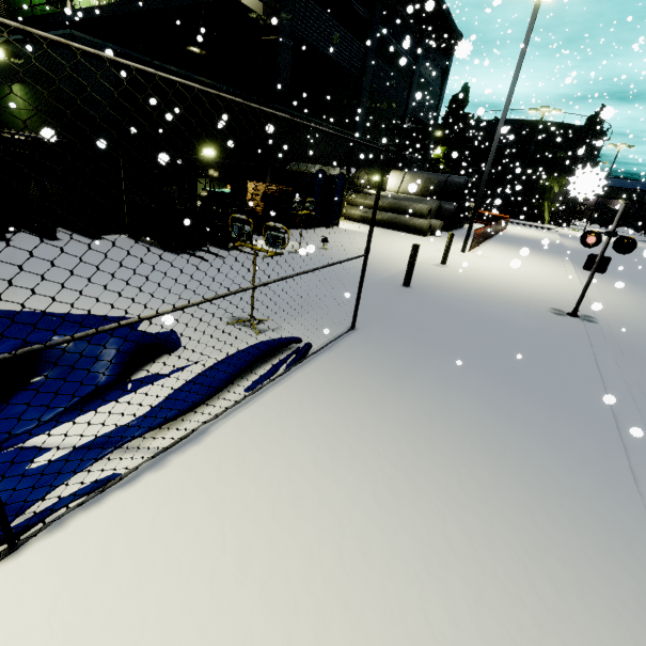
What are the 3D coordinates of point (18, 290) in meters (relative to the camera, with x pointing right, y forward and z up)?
(-5.59, 6.24, 0.60)

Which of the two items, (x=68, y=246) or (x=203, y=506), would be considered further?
(x=68, y=246)

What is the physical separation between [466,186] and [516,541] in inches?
1056

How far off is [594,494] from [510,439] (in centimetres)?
85

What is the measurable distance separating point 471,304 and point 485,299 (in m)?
0.92

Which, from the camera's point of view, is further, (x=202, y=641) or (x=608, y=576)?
(x=608, y=576)

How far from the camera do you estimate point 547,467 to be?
370cm

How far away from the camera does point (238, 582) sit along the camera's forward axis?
2.30 metres

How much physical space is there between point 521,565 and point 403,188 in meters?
26.5

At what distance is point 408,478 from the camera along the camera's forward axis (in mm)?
3301

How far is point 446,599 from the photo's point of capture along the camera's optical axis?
236 centimetres

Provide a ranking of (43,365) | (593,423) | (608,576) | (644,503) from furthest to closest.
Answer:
1. (593,423)
2. (43,365)
3. (644,503)
4. (608,576)

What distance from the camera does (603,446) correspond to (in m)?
4.16

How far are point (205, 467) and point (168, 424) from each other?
0.72 meters

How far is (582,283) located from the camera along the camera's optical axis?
14142 millimetres

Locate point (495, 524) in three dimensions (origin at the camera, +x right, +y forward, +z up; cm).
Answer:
(149, 297, -173)

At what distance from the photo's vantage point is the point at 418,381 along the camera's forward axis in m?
4.94

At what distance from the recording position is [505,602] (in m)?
2.41

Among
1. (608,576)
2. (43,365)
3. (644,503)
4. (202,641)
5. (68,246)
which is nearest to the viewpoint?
(202,641)

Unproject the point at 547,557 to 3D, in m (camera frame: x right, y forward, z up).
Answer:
(1.79, 2.75, -1.87)

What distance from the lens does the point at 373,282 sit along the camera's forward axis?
9934 mm

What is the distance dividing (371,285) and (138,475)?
282 inches

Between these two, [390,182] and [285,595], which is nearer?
[285,595]
